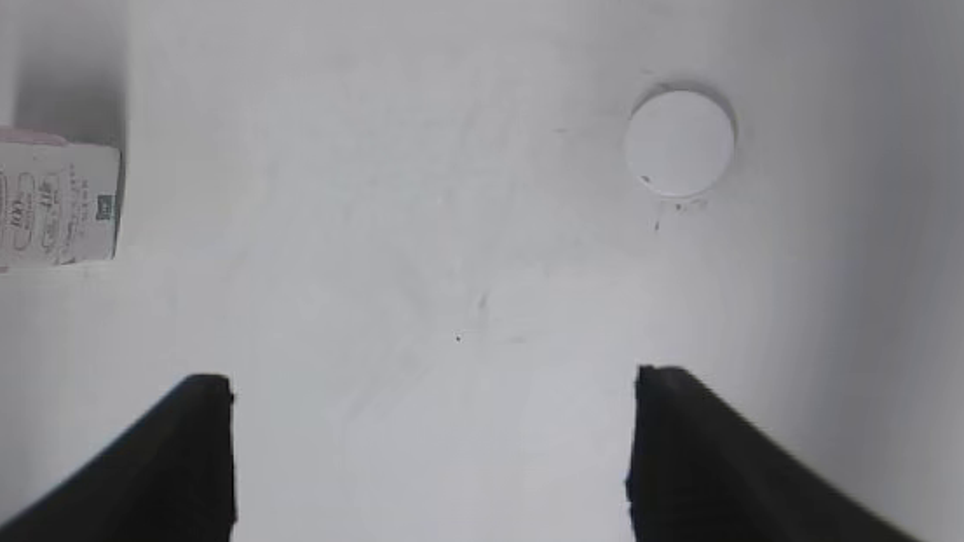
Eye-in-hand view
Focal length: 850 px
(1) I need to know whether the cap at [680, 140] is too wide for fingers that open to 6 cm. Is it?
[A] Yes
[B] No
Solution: B
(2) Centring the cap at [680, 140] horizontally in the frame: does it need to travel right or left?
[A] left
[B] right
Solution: A
